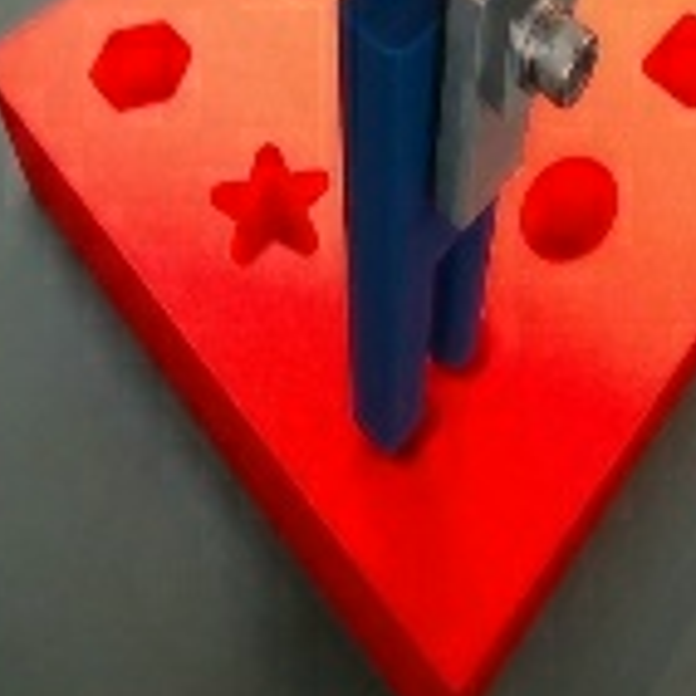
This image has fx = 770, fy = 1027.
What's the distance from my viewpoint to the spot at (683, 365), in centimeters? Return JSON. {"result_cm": 21.8}
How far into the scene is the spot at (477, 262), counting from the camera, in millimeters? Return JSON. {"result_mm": 175}
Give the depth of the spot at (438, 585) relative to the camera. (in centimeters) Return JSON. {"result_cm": 19.0}
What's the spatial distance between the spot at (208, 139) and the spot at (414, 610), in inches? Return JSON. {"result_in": 5.3}
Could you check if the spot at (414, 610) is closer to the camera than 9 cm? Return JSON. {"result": false}
